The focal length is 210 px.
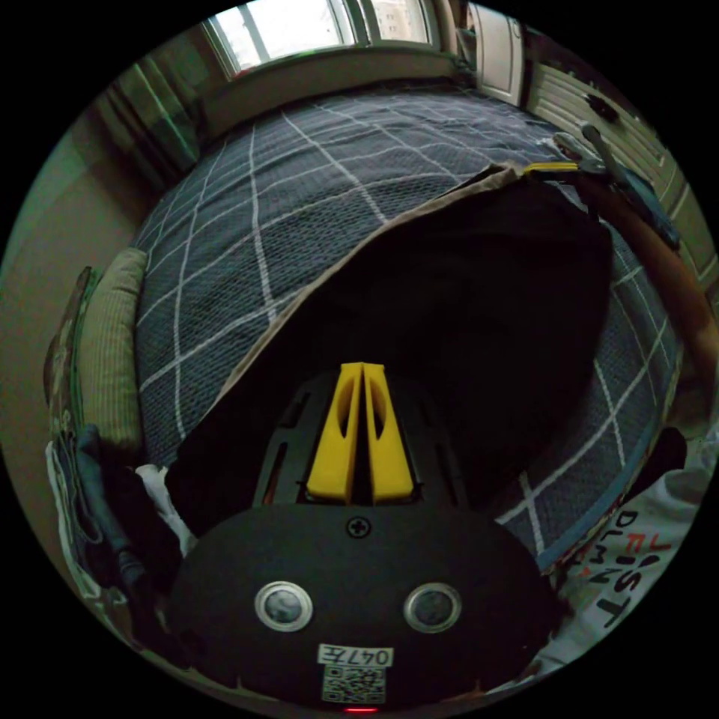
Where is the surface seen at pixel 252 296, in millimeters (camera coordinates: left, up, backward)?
(175, 111, -299)

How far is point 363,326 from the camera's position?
0.239 metres

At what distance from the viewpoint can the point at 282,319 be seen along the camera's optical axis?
24.8 centimetres

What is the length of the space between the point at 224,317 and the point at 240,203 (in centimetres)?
35.3

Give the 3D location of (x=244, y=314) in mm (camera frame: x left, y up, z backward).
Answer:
(182, 80, -293)

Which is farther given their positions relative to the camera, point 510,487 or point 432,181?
point 432,181

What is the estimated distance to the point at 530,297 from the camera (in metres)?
0.226

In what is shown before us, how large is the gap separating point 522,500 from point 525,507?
0.013 m

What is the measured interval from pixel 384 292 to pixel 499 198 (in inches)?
13.72

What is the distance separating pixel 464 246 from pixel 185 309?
50.7 cm

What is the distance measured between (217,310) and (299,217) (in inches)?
8.79

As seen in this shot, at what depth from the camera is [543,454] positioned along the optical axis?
0.190 metres

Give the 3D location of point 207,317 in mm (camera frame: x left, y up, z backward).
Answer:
(274, 86, -310)

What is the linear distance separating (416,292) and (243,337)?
0.817ft

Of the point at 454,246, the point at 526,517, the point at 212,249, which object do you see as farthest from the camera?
the point at 212,249

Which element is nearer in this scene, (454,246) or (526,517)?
(526,517)

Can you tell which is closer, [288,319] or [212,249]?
[288,319]

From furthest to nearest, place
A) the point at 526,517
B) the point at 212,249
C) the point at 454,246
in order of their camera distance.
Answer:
the point at 212,249 → the point at 454,246 → the point at 526,517

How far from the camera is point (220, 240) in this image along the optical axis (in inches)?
14.03

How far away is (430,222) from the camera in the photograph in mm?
262

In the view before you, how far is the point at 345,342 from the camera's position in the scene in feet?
0.782

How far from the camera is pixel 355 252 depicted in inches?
9.91

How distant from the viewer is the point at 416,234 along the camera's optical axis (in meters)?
0.260
